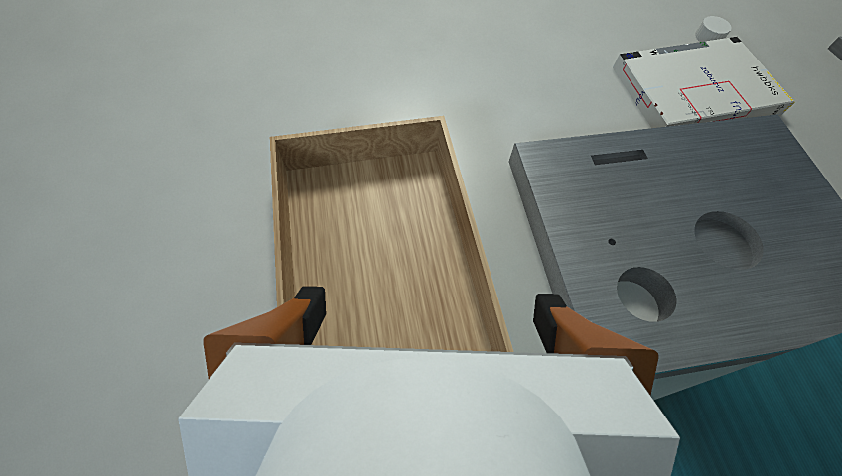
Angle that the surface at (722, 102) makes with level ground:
0 degrees
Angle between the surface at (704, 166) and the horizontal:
0 degrees
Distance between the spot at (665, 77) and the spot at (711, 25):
3 in
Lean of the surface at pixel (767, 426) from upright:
0 degrees
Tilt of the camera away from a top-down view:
29 degrees
